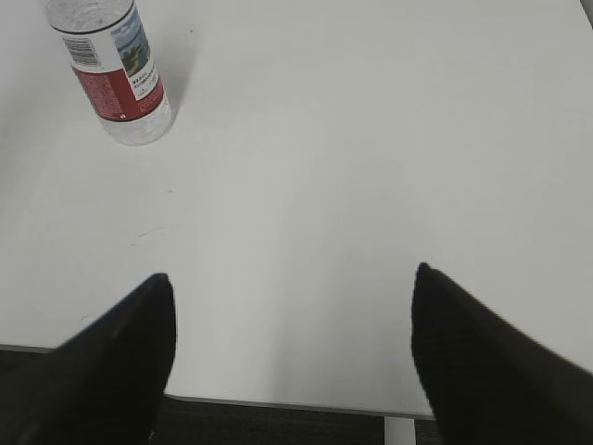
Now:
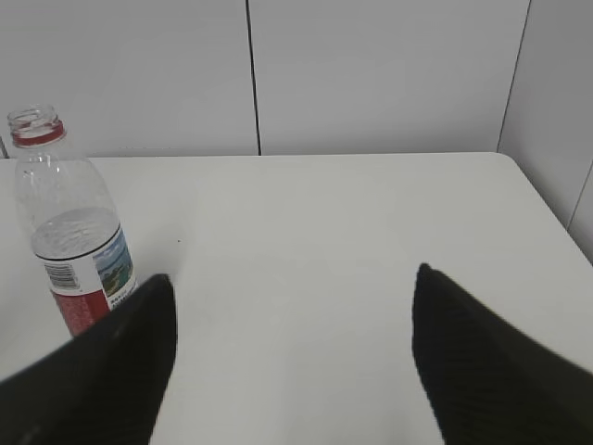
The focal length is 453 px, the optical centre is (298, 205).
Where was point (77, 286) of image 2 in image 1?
[98, 64]
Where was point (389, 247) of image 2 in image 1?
[411, 48]
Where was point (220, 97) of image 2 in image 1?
out of view
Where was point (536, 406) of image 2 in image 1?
on the gripper
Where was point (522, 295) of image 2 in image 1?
[536, 101]
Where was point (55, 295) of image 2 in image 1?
[76, 72]
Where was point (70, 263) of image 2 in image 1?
[89, 38]
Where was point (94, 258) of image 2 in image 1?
[111, 34]
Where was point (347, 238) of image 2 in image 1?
[368, 37]
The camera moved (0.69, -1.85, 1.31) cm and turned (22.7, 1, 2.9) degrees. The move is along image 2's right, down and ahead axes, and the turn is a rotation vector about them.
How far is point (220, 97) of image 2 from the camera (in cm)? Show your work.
Match in image 1: out of view, so can't triangulate
Depth: about 70.0 cm
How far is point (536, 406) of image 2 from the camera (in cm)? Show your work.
Match in image 1: it moves with the camera, so can't triangulate
Depth: about 6.4 cm
